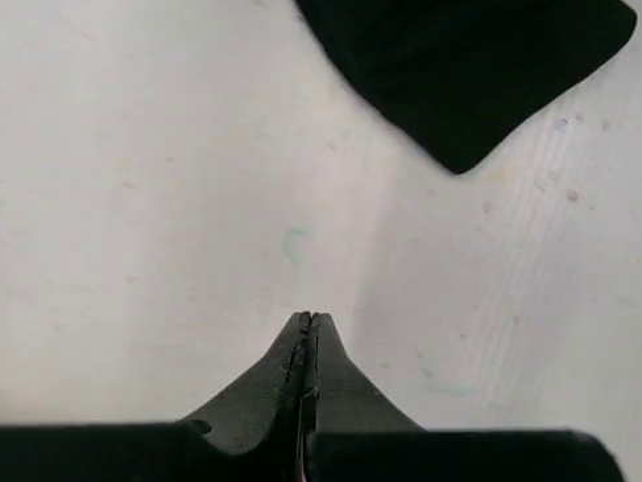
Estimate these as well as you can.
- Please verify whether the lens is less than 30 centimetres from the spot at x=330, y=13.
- Yes.
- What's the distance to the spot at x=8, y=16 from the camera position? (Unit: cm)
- Around 24.7 centimetres.
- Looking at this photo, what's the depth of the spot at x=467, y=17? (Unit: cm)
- It's about 21.3 centimetres away.
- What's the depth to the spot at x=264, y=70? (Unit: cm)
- 23.0 centimetres.
